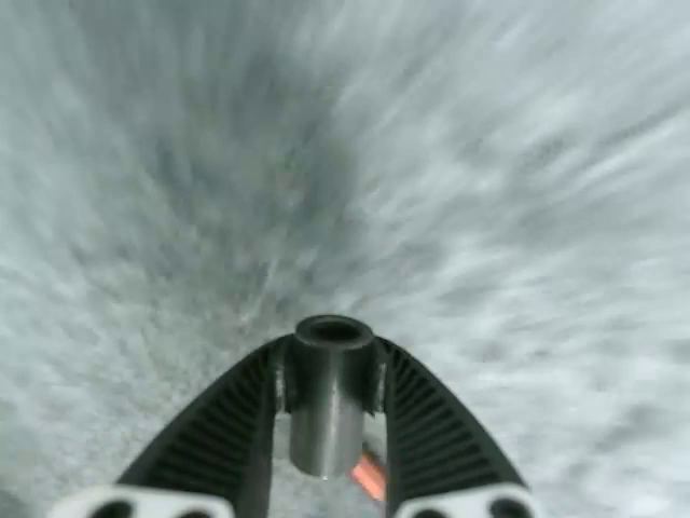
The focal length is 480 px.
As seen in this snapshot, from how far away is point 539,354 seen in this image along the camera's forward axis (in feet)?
0.499

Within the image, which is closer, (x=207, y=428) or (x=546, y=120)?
(x=207, y=428)

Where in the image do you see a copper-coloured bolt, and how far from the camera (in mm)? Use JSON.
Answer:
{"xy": [369, 475], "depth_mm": 158}

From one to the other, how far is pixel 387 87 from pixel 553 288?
76 mm

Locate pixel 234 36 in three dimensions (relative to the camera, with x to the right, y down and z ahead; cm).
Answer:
(-3.3, -5.9, 12.9)

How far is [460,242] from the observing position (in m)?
0.143

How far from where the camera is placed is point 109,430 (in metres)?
0.169

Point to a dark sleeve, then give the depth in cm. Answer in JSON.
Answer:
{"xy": [329, 389], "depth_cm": 11.3}

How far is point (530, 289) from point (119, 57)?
0.438 feet

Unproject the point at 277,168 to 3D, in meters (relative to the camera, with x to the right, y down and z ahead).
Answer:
(-0.023, -0.026, 0.139)

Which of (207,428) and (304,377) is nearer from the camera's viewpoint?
(207,428)

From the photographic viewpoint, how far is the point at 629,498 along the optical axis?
0.539ft

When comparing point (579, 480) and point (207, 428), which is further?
point (579, 480)

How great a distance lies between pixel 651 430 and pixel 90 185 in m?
0.190

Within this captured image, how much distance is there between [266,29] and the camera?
0.420 ft

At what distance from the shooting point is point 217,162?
140mm

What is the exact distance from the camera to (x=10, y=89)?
0.136 meters

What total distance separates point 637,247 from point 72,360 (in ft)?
0.592

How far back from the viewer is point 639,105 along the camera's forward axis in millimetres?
129
